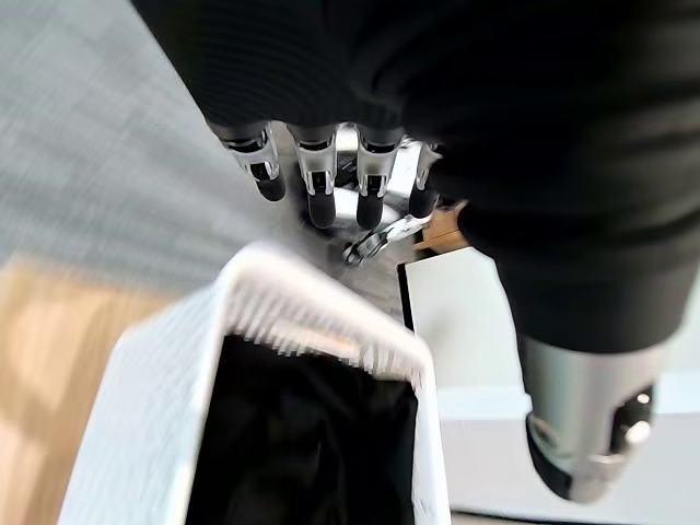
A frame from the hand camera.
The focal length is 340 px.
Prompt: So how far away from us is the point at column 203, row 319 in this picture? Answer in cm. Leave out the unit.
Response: 18.9

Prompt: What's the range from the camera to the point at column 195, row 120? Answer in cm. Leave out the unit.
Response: 79.9

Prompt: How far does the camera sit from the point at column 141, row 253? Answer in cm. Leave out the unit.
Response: 66.1

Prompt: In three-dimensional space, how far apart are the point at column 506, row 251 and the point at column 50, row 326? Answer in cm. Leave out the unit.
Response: 28.1

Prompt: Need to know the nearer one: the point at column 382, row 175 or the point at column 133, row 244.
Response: point at column 382, row 175

